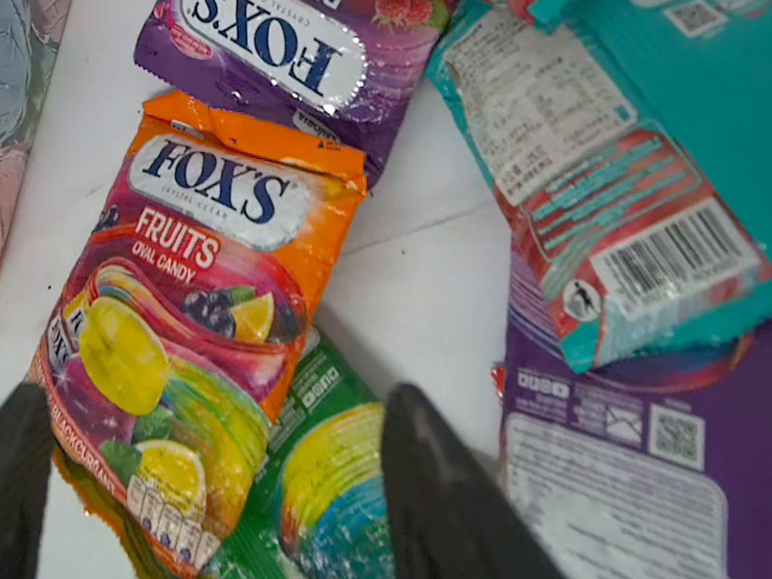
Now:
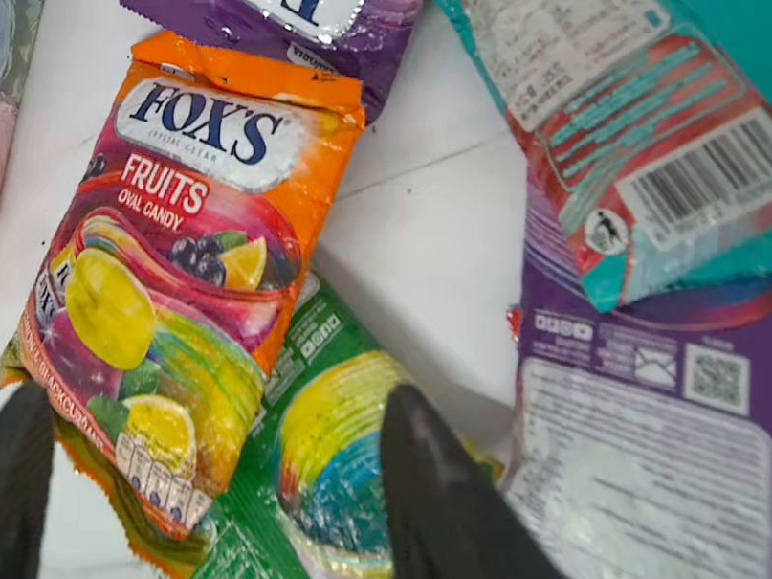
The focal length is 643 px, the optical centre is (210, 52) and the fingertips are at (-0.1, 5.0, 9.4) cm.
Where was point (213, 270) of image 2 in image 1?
[223, 322]
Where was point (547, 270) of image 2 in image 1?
[529, 332]
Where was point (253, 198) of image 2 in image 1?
[261, 255]
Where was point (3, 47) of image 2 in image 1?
[19, 97]
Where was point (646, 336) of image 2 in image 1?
[615, 396]
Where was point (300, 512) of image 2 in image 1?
[300, 555]
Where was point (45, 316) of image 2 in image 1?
[58, 360]
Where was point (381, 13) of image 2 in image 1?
[381, 89]
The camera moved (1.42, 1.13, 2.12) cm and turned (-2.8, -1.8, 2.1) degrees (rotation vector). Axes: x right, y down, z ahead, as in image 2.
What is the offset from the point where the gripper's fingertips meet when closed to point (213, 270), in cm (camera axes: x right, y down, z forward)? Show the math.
Match in image 1: (223, 322)
Lens distortion: small
With the camera's turn undone = (223, 322) rotated by (2.8, 1.8, -2.1) degrees = (252, 285)
Disparity in x = 252 - 213 = 39 px
Pixels from centre = 252 - 210 = 42 px
Depth = (focal length × move right - pixels from centre × move ahead) / disparity = (643 × 1.42 - 42 × 2.12) / 39 = (913.06 - 89.04) / 39 = 824.02 / 39 = 21.1 cm
Right of the camera ≈ 0.1 cm
Down from the camera ≈ 6.7 cm
Offset = (right, down, depth) - fingertips = (0.1, 6.7, 21.1) - (-0.1, 5.0, 9.4) = (0.2, 1.7, 11.7) cm
Between the fingers? no
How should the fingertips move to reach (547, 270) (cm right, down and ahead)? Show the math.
Match in image 1: (529, 332)
Lens distortion: small, but non-square pixels can throw off triangulation
Depth ≈ 18.9 cm
Right of the camera ≈ 9.9 cm
Down from the camera ≈ 6.0 cm
Offset = (right, down, depth) - fingertips = (9.9, 6.0, 18.9) - (-0.1, 5.0, 9.4) = (10.0, 1.0, 9.5) cm
Between the fingers? no
